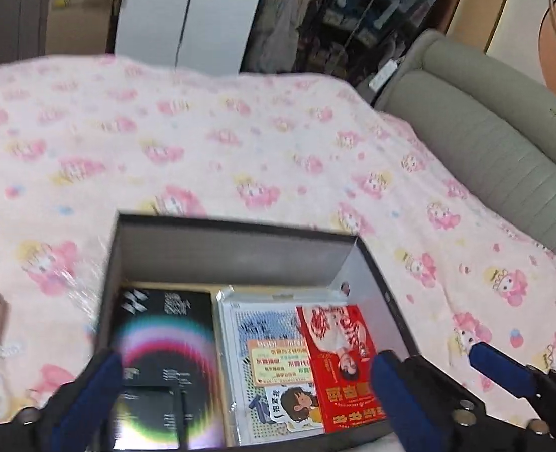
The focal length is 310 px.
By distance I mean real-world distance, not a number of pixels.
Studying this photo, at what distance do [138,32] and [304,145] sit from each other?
1400 mm

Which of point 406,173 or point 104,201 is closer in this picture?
point 104,201

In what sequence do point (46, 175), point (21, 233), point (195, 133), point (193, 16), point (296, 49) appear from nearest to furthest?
point (21, 233)
point (46, 175)
point (195, 133)
point (193, 16)
point (296, 49)

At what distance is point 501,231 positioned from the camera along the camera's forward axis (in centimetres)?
54.5

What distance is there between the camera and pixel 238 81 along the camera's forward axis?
997mm

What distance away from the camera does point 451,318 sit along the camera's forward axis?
438mm

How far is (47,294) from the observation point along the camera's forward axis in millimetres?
274

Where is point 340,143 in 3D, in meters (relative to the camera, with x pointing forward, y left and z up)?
(0.804, -0.170, 0.224)

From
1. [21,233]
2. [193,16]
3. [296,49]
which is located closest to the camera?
[21,233]

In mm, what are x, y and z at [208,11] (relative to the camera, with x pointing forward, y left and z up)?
(1407, 350, 1238)

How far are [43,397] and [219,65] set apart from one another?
1841 mm

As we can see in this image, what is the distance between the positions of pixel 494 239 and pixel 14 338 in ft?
2.60

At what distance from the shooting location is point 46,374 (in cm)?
20.8

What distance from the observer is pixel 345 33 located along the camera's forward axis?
166.5cm

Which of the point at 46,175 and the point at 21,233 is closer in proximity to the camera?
the point at 21,233

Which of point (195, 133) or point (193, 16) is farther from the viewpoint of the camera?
point (193, 16)

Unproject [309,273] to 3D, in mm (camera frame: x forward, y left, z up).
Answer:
(406, -43, -63)

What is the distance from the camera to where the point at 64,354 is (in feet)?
0.76

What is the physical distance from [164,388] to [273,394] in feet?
0.33

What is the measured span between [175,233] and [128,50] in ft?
5.61

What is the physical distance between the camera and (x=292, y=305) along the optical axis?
0.35m

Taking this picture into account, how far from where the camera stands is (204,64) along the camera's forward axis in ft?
5.30

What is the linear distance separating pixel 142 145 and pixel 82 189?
17.8cm
